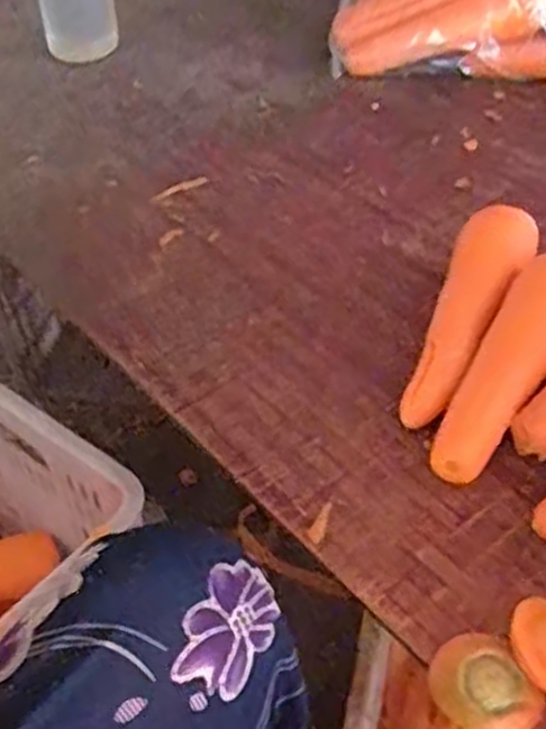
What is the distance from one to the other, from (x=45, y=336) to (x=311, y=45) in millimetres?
473

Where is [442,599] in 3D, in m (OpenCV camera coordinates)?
(0.095, 0.134, 0.469)

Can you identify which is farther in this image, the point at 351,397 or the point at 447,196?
the point at 447,196

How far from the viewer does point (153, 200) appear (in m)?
0.753

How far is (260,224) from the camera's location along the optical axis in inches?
28.92

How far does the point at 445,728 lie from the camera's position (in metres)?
0.570

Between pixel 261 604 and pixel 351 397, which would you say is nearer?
pixel 261 604

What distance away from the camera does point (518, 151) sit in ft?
2.628

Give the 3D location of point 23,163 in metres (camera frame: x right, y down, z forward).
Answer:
(-0.239, -0.187, 0.804)

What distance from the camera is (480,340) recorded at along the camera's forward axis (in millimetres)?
573

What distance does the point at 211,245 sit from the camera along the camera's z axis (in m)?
0.708

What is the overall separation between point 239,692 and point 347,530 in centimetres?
15.9

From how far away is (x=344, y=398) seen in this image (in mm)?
587

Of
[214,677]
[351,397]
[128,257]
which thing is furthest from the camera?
[128,257]

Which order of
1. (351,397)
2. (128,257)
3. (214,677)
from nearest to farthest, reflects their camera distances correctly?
(214,677), (351,397), (128,257)

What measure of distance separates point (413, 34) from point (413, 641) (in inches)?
25.63

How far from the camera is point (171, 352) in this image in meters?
0.612

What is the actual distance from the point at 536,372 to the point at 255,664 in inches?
11.19

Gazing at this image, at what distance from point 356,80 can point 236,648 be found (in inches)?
27.41

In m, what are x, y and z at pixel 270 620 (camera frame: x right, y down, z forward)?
(-0.002, 0.122, 0.385)

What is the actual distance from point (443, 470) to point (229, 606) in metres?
0.200

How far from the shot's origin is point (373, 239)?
0.724 meters
